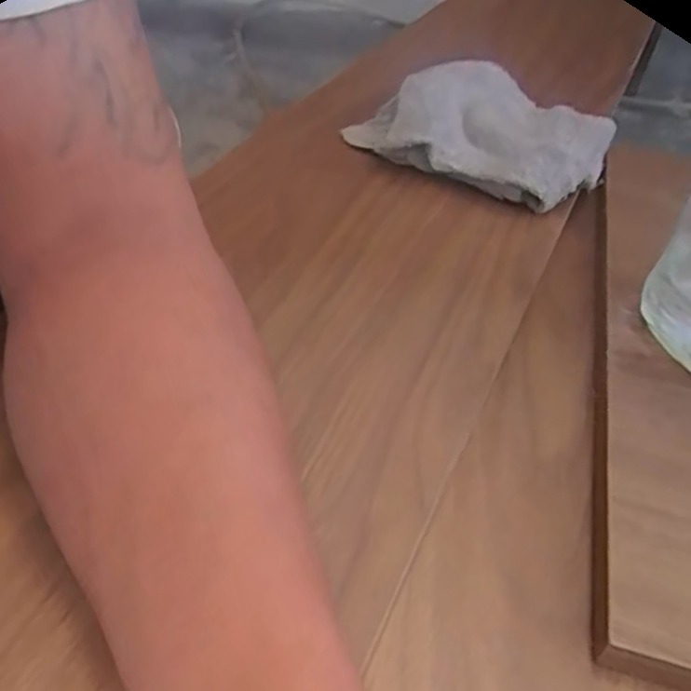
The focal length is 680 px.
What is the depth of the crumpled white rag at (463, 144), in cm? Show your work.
Edges: (381, 106), (597, 182)
Actual span: about 16.6 cm
Span in pixels = sqrt((597 - 381)^2 + (182 - 106)^2) = 229 px
Distance = focal length * actual span / span in pixels = 680 * 16.6 / 229 = 49.3 cm
